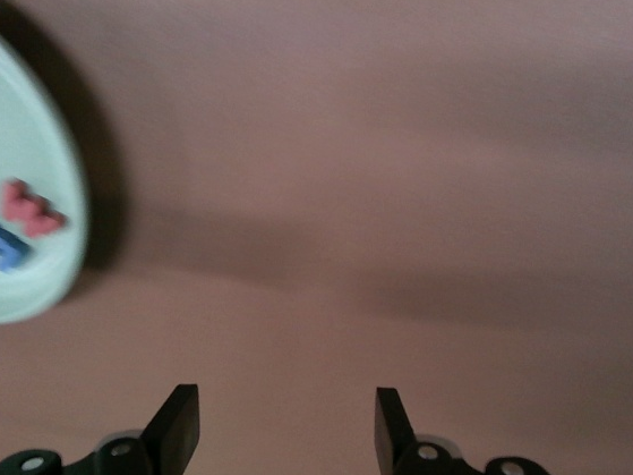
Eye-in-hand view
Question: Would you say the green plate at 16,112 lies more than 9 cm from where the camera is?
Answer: Yes

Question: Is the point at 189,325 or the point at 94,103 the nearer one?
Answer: The point at 94,103

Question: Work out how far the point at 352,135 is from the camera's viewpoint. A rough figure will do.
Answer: 22 cm

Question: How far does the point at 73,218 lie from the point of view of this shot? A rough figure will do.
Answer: 24 cm

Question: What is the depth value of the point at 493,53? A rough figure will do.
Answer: 20 cm

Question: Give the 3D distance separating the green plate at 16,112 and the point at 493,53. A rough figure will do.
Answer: 24 cm

